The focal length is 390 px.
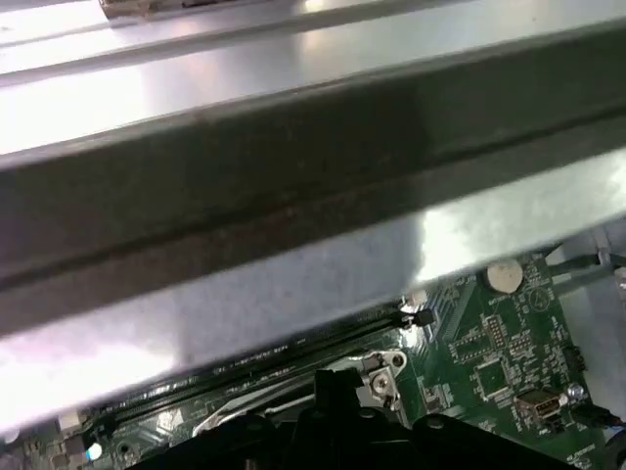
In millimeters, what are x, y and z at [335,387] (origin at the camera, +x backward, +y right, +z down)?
(-136, 9, 52)

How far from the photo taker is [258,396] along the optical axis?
172 mm

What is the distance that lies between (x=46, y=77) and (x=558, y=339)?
29.4 centimetres

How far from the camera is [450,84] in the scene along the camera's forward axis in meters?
0.035

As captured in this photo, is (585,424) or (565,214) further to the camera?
(585,424)

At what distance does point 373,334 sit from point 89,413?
0.123 meters

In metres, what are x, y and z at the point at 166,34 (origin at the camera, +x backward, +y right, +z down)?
(-0.204, -0.076, -0.109)

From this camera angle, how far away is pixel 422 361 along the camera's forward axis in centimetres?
18.8

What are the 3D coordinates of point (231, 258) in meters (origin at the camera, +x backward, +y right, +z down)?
(-0.031, -0.006, 0.002)

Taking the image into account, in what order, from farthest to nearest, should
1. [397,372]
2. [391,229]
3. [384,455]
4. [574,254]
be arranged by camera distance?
[574,254]
[397,372]
[384,455]
[391,229]

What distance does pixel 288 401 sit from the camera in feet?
0.565

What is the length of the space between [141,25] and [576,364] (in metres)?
0.288

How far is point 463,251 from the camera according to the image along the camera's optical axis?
3.5 centimetres

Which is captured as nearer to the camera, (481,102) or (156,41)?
(481,102)

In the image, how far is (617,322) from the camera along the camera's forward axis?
225mm

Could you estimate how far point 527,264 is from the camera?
203 millimetres

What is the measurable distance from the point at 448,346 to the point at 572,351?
0.068 metres

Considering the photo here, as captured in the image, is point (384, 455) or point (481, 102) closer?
point (481, 102)

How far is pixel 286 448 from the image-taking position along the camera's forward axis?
0.307 feet

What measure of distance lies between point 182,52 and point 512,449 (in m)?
0.220

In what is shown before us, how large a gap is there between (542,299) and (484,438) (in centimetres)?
13.0

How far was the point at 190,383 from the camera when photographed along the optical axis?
168mm

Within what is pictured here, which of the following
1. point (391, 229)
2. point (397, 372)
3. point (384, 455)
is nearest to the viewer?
point (391, 229)
